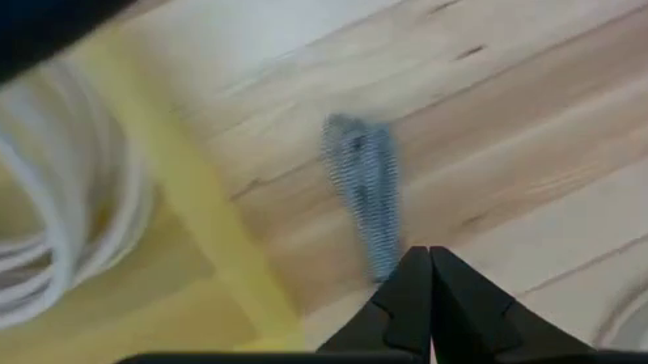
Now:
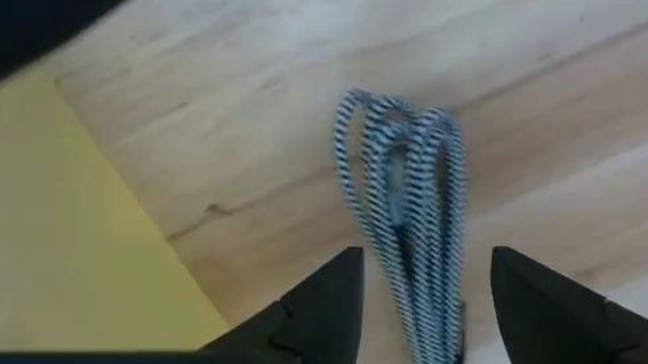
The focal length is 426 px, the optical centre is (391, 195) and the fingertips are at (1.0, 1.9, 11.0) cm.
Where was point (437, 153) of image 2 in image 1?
[380, 149]
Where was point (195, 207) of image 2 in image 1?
[246, 180]
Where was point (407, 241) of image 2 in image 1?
[365, 198]
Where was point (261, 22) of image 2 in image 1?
[287, 78]
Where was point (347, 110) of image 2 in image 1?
[331, 124]
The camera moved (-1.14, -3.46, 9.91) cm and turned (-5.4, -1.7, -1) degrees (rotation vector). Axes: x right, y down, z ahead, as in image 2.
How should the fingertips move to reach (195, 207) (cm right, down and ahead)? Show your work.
Match in image 1: (246, 180)
Lens distortion: small
Without the rotation = (246, 180) rotated by (5.4, 1.7, 1) degrees = (260, 137)
Parallax in y = 137 − 207 = -70 px
Pixels from centre = 137 − 195 = -58 px
Depth = (focal length × move down − pixels from centre × move ahead) ÷ parallax = (426 × (-3.46) − (-58) × 9.91) ÷ (-70) = (-1473.96 − (-574.78)) ÷ (-70) = -899.18 ÷ (-70) = 12.8 cm
Right of the camera = (x − centre x) × depth ÷ focal length = (195 − 391) × 12.8 ÷ 426 = -5.9 cm
Down from the camera = (y − centre y) × depth ÷ focal length = (207 − 195) × 12.8 ÷ 426 = 0.4 cm
From the fingertips = (right, down, depth) − fingertips = (-5.9, 0.4, 12.8) − (1.0, 1.9, 11.0) = (-6.9, -1.5, 1.8) cm
Would the fingertips close on that exact spot? no
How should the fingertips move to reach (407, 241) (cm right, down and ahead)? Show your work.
Match in image 1: (365, 198)
Lens distortion: small
Without the rotation = (365, 198) rotated by (5.4, 1.7, 1) degrees = (378, 157)
Parallax in y = 157 − 241 = -84 px
Pixels from centre = 157 − 195 = -38 px
Depth = (focal length × move down − pixels from centre × move ahead) ÷ parallax = (426 × (-3.46) − (-38) × 9.91) ÷ (-84) = (-1473.96 − (-376.58)) ÷ (-84) = -1097.38 ÷ (-84) = 13.1 cm
Right of the camera = (x − centre x) × depth ÷ focal length = (407 − 391) × 13.1 ÷ 426 = 0.5 cm
Down from the camera = (y − centre y) × depth ÷ focal length = (241 − 195) × 13.1 ÷ 426 = 1.4 cm
From the fingertips = (right, down, depth) − fingertips = (0.5, 1.4, 13.1) − (1.0, 1.9, 11.0) = (-0.5, -0.5, 2.1) cm
Would the fingertips close on that exact spot? no
